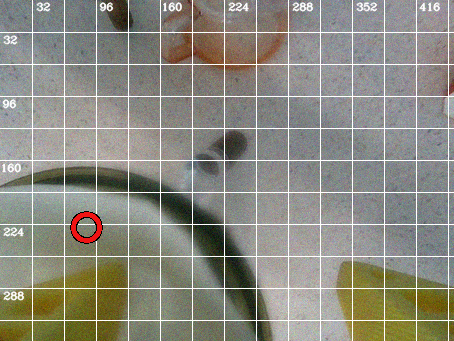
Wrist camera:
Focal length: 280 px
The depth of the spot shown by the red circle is 10.0 cm.
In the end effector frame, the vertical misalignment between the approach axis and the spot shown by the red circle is 1.0 cm up.
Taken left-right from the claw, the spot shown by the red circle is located 5.3 cm to the left.
